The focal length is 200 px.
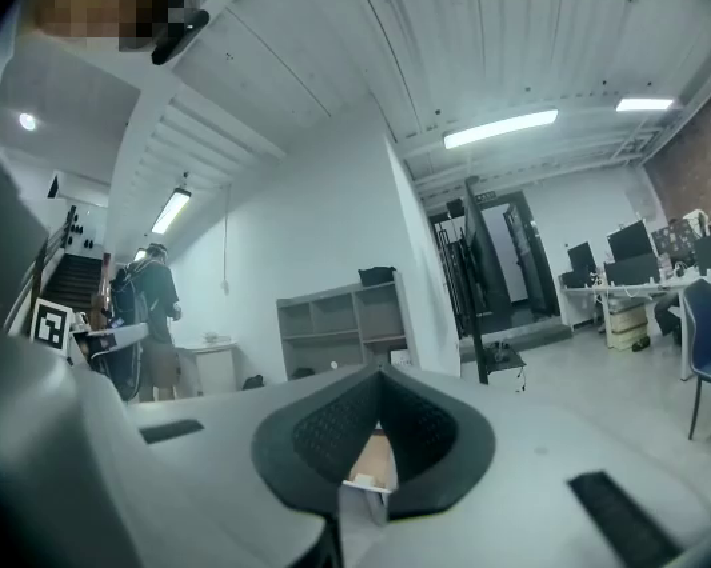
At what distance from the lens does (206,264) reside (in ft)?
7.299

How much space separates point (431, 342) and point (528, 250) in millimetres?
3288

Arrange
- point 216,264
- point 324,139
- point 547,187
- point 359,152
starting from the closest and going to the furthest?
1. point 359,152
2. point 324,139
3. point 216,264
4. point 547,187

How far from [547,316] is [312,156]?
13.651 ft

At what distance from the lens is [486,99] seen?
119.9 cm

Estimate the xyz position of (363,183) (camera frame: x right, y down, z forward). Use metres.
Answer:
(0.043, -0.669, 1.230)

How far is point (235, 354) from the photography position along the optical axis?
1827 mm

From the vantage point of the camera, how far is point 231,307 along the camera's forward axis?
1.876 meters

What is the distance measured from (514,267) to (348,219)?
3.859 m

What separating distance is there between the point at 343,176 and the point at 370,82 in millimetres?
874

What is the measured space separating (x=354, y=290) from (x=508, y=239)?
13.075 feet

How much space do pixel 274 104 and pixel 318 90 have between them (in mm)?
390

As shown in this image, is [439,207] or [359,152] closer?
[359,152]

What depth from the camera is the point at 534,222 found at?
2565mm

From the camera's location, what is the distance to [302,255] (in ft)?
4.718

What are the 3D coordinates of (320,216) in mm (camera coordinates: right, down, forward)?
(-254, -477, 1376)

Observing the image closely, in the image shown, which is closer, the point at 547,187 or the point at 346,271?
the point at 346,271

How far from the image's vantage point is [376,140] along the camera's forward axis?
1.206 m

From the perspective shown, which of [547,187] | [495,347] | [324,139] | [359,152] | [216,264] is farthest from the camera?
[547,187]

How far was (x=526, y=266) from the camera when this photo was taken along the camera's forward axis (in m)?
3.015

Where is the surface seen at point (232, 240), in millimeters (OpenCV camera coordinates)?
(-1298, -430, 1936)

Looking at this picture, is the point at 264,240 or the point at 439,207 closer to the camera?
the point at 264,240

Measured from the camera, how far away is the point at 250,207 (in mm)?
1831
